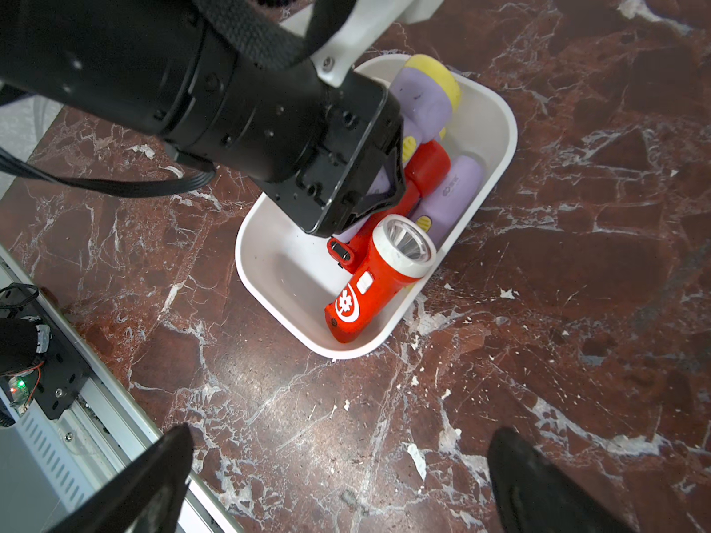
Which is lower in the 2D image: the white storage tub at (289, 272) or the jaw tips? the jaw tips
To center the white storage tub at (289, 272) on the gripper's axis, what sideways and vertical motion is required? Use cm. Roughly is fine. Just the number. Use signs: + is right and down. -5, 6
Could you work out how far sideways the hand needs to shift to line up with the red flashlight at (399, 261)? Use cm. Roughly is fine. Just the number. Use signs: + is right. 4
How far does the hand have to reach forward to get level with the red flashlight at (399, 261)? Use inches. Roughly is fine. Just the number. 5
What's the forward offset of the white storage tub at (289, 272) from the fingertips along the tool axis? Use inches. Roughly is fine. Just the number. 9
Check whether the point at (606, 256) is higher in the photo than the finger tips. yes
